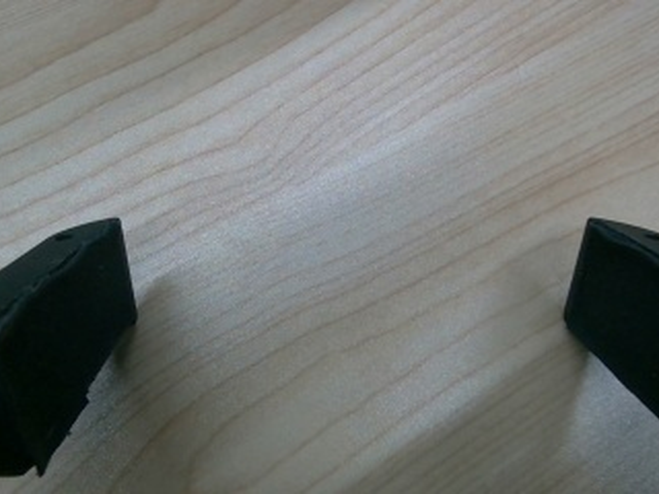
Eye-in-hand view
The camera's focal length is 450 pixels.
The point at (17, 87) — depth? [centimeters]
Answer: Approximately 11.9 centimeters.
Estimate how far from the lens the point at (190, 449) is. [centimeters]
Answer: Approximately 8.7 centimeters.
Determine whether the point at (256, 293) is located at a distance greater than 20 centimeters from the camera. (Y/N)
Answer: N.
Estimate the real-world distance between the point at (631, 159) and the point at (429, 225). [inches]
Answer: Approximately 2.3 inches.
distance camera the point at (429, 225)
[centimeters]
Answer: Approximately 10.7 centimeters.
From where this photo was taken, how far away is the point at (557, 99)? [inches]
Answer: Approximately 4.8 inches.
